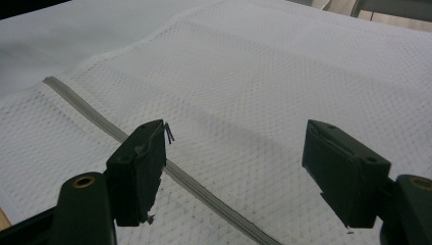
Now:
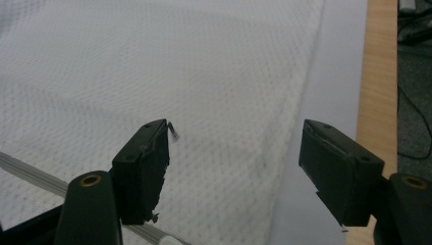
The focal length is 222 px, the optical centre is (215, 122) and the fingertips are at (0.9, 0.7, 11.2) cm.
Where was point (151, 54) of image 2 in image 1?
[279, 90]
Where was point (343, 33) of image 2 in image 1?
out of view
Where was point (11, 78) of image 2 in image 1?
[161, 88]
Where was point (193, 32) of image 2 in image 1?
[319, 80]
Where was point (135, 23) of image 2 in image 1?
[262, 63]
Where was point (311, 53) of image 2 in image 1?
out of view
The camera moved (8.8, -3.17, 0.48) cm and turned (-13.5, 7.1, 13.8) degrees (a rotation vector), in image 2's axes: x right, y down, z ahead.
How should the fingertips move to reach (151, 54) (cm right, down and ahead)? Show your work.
Same point in image 1: (279, 90)
Lens distortion: small
Without the rotation = (279, 90) rotated by (13.5, -7.1, -13.8) degrees = (237, 24)
Shift in x = 237 − 151 = 86 px
Pixels from centre = 237 − 215 = 22 px
Depth = (focal length × move right − pixels from centre × move ahead) / shift = (222 × 8.8 − 22 × 0.48) / 86 = (1953.6 − 10.56) / 86 = 1943.04 / 86 = 22.6 cm
Right of the camera = (x − centre x) × depth / focal length = (151 − 215) × 22.6 / 222 = -6.5 cm
Down from the camera = (y − centre y) × depth / focal length = (54 − 122) × 22.6 / 222 = -6.9 cm
From the fingertips = (right, down, depth) − fingertips = (-6.5, -6.9, 22.6) − (0.9, 0.7, 11.2) = (-7.4, -7.6, 11.4) cm
Would closing now pinch that exact spot? no
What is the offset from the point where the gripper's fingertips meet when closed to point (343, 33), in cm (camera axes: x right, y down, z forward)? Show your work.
Same point in image 1: out of view, so can't triangulate
Estimated depth ≈ 23.6 cm
Right of the camera ≈ 13.8 cm
Down from the camera ≈ -9.5 cm
From the fingertips = (right, down, depth) − fingertips = (13.8, -9.5, 23.6) − (0.9, 0.7, 11.2) = (12.9, -10.2, 12.4) cm
Would closing now pinch that exact spot? no
